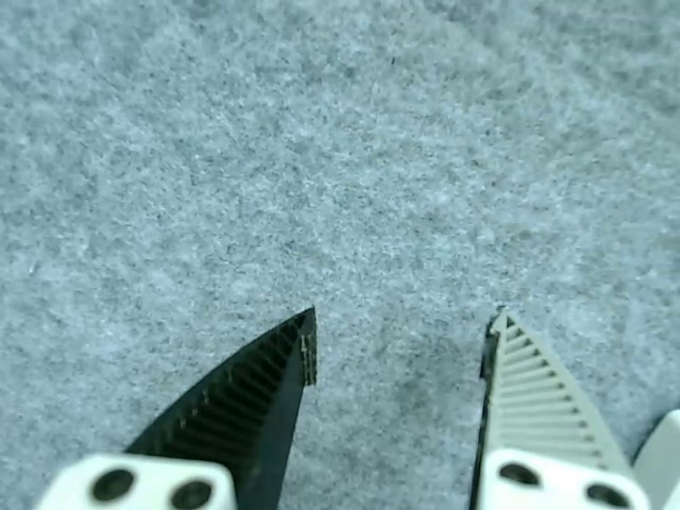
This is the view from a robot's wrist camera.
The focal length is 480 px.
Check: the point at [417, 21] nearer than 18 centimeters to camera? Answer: yes
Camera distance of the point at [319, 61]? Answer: Its depth is about 12.2 centimeters.
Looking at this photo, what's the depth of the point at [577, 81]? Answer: Somewhere near 12.6 centimeters.
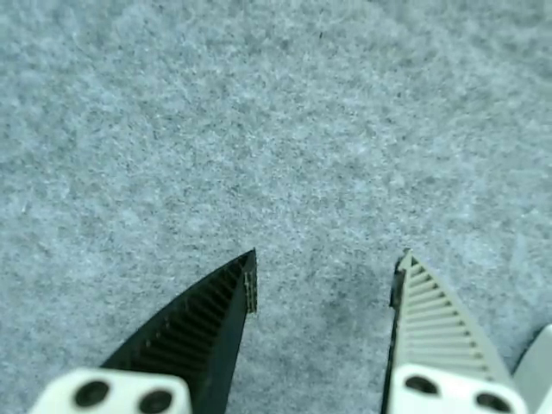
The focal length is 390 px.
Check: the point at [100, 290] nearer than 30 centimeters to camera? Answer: yes
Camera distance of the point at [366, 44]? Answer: Its depth is about 12.1 centimeters.
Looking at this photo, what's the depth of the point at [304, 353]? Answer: Somewhere near 15.5 centimeters.
